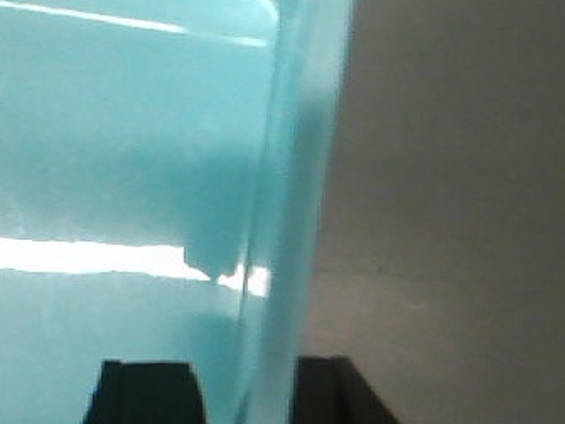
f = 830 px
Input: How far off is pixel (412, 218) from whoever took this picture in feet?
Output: 4
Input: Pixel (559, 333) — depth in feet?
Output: 4
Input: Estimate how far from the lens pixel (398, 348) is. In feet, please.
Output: 4
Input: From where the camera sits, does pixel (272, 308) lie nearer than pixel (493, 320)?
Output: Yes.
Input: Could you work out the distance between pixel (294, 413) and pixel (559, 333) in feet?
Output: 4
